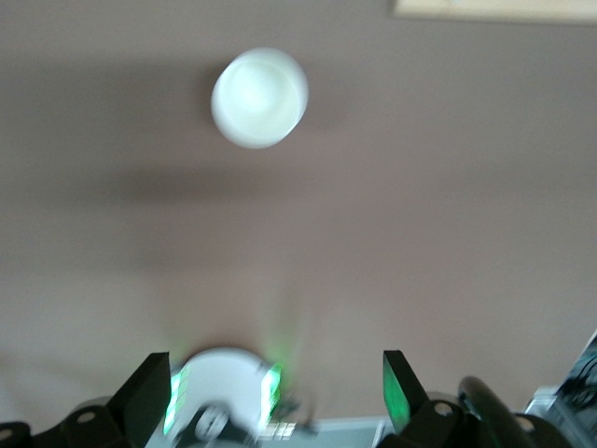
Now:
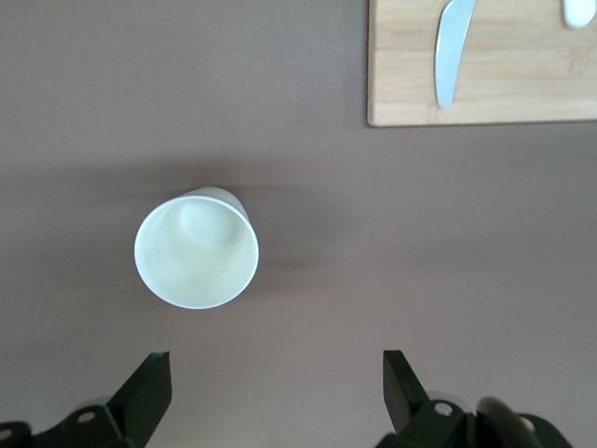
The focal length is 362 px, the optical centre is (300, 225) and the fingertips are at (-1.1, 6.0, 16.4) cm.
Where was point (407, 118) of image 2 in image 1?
[427, 5]
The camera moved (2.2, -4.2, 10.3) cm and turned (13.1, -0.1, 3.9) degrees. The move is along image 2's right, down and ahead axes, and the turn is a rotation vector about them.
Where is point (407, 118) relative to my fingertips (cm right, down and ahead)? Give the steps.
Match in image 1: (427, 5)
Lens distortion: small, but the shift is too small to rely on once the turn is undone
Estimated depth: about 28.1 cm
Right of the camera = (x - centre x) * depth / focal length = (407 - 300) * 28.1 / 362 = 8.3 cm
Down from the camera = (y - centre y) * depth / focal length = (118 - 225) * 28.1 / 362 = -8.3 cm
From the fingertips = (right, down, depth) - fingertips = (8.3, -8.3, 28.1) - (-1.1, 6.0, 16.4) = (9.4, -14.3, 11.7) cm
Would the fingertips close on that exact spot? no
